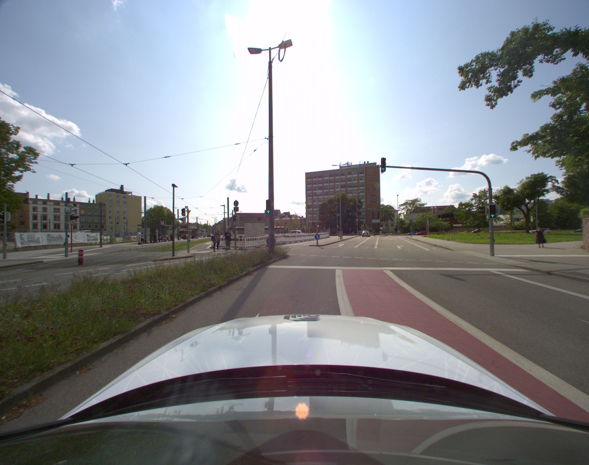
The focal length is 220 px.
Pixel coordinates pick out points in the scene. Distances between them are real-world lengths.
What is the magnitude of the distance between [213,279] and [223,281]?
0.37 meters

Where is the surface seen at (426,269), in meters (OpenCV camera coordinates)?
(5.13, 1.53, 8.86)

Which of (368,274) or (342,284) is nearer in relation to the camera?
(342,284)

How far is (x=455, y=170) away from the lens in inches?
535

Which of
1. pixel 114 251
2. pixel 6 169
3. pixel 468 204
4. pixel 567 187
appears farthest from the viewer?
pixel 468 204

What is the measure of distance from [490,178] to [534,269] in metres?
7.10

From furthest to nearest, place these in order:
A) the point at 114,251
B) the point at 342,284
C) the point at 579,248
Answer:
the point at 114,251 > the point at 579,248 > the point at 342,284

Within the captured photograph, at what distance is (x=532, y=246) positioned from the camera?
17564 mm

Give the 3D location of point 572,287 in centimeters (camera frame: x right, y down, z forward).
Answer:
(757, 154, 610)

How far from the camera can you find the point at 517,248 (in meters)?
16.9

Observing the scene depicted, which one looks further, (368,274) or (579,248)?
(579,248)

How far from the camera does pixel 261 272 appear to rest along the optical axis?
8.09 m

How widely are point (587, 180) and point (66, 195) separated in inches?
1202

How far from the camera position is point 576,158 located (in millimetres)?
10505

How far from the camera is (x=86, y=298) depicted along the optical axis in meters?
3.29

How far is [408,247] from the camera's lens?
20096mm

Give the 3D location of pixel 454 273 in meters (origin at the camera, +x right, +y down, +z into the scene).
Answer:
(5.74, 1.52, 8.10)

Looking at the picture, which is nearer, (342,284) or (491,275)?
(342,284)

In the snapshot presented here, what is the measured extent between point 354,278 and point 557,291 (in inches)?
202

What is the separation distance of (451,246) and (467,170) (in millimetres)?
9521

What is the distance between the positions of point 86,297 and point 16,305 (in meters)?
0.74

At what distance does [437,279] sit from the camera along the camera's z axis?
699 cm

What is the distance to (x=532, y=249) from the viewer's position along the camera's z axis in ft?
51.9
